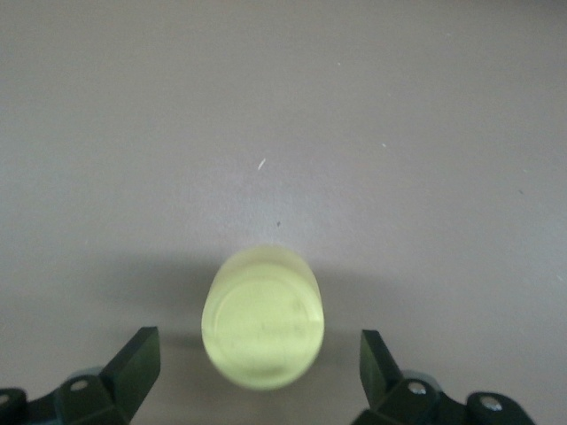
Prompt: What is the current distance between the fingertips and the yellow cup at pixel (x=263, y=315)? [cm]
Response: 2.0

